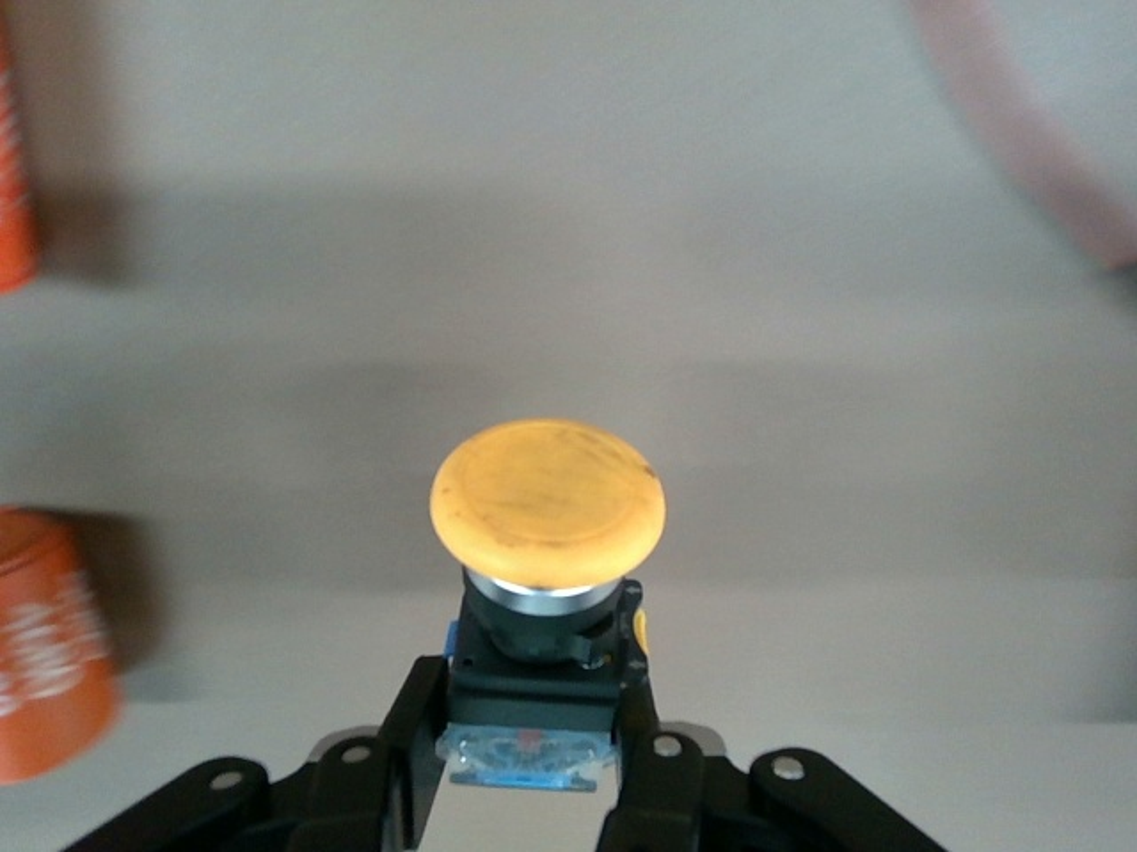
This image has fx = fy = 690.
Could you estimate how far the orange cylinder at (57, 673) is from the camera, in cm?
22.5 cm

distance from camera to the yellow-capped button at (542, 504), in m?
0.111 m

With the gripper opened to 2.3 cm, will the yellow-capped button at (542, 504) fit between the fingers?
No

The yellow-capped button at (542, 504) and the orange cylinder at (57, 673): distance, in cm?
21.2 cm

